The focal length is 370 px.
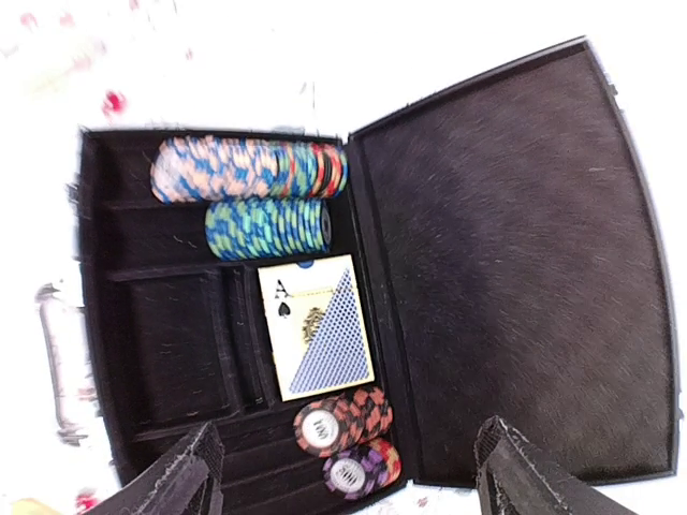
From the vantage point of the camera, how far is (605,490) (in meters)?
0.169

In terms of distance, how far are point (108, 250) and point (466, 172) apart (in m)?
0.244

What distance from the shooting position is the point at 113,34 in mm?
235

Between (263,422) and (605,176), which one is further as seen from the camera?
(263,422)

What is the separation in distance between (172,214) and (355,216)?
5.29 inches

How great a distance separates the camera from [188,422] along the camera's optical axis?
20.0 cm

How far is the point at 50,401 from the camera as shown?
0.170 metres

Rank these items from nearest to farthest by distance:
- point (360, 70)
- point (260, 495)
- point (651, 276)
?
point (651, 276) → point (260, 495) → point (360, 70)

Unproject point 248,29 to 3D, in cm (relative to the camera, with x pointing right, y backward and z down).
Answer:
(-9.7, -30.9, -22.5)

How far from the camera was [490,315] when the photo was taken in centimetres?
23.5

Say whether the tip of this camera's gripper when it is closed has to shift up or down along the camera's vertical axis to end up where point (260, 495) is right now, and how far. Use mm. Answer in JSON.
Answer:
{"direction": "down", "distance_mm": 119}

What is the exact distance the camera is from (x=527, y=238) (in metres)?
0.218

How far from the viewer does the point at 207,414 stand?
21.1 centimetres

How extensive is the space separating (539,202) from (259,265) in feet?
0.629

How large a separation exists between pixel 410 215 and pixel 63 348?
0.863 feet

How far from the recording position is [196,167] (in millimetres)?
217

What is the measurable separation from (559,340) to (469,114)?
0.549 feet

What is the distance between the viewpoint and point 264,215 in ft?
0.790

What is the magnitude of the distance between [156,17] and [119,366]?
0.985 feet

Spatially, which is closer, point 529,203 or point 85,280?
point 85,280

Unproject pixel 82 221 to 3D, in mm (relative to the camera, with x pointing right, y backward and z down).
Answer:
(-155, -176, -20)

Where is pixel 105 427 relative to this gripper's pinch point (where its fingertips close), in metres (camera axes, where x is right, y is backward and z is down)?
(-0.136, -0.066, 0.045)

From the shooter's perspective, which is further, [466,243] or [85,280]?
[466,243]

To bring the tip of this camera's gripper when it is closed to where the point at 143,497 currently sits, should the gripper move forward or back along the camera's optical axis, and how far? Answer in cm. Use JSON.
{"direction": "back", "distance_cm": 3.9}

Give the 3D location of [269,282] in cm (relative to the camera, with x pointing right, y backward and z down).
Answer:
(-5.1, -24.4, 1.9)

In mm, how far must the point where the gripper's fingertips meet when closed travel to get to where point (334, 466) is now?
183

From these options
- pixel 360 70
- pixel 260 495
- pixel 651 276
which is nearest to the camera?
pixel 651 276
